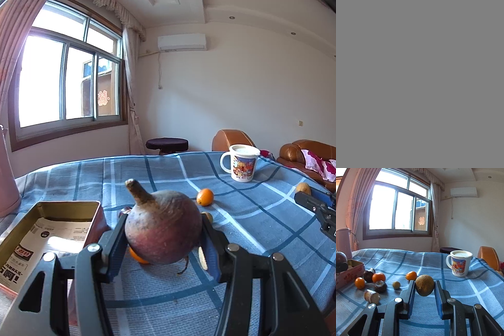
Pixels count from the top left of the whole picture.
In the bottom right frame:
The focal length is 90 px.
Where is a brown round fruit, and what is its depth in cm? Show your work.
Position in the image: (425, 287)
Opposite edges: (423, 274), (426, 296)
Size in the image = √((426 − 423)² + (296 − 274)²) = 22 px
Physical size ≈ 2.8 cm
Distance = focal length × physical size ÷ size in the image = 90 × 2.8 ÷ 22 = 11.5 cm
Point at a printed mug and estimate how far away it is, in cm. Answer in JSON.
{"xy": [460, 263], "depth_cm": 33.7}
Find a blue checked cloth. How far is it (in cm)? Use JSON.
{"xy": [481, 290], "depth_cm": 22.1}
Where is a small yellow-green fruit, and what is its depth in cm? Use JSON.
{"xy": [396, 285], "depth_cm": 25.4}
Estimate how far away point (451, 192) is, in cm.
198.4
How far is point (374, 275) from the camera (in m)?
0.259
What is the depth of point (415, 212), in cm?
185.1
